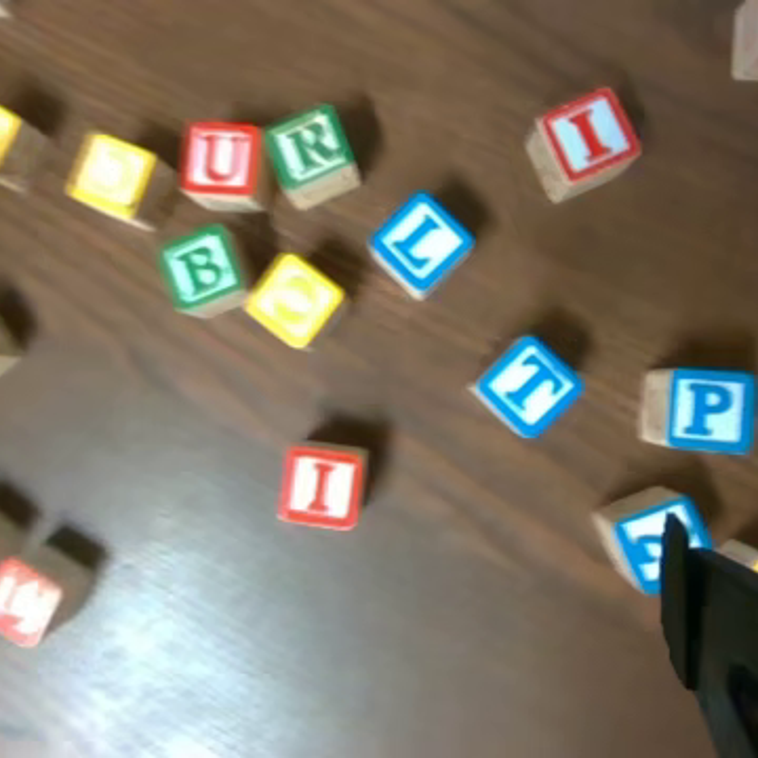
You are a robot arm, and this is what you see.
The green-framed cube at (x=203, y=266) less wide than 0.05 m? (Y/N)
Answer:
Y.
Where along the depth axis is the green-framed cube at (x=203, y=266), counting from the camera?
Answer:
Approximately 0.288 m.
